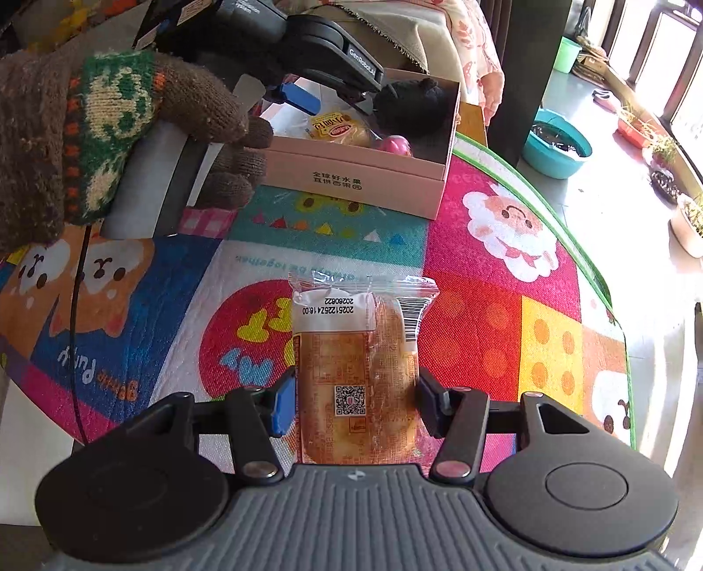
Depth to point (555, 190), please. [inches] Roughly 43.7 inches.
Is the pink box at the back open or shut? The pink box is open at the top.
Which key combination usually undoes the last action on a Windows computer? Ctrl+Z
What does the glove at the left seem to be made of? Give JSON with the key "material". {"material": "knitted yarn"}
Measure how far point (508, 123) and the colourful play mat at (497, 281) are from each other. [inches] Roughly 38.5 inches.
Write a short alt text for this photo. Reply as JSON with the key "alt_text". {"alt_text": "Black gripper jaws around a packaged item on a bright patterned mat, with a gloved hand and a pink box beyond."}
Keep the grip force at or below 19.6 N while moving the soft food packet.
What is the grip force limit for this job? 19.6 N
Which sits further from the lens, the wrapped pastry at (356, 374) or the colourful play mat at (497, 281)? The colourful play mat.
